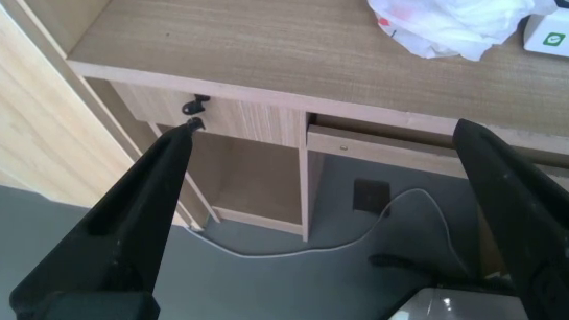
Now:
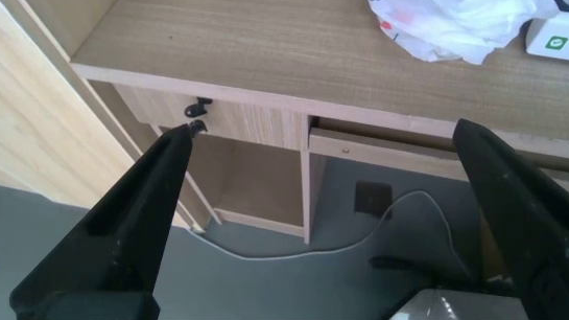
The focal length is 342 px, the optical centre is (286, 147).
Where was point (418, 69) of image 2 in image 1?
[416, 66]
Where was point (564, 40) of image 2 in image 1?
[561, 36]
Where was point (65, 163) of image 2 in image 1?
[62, 161]
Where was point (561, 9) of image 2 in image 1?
[558, 5]
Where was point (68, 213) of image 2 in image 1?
[67, 212]
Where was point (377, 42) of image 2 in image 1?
[375, 39]
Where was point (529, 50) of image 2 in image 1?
[527, 47]
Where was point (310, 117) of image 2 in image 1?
[308, 114]
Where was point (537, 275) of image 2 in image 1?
on the gripper
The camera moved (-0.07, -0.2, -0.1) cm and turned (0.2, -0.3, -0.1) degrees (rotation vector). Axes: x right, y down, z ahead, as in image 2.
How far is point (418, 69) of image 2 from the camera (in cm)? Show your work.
In image 1: (416, 66)
Lens distortion: small
Without the rotation = (416, 66) rotated by (-0.2, 0.3, 0.1) degrees = (418, 67)
Disparity in y = 67 − 69 = -2 px, too small to triangulate
Depth by eye ≈ 40.4 cm
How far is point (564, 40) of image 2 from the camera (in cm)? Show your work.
In image 1: (561, 36)
Lens distortion: too large to triangulate
Depth by eye ≈ 37.7 cm
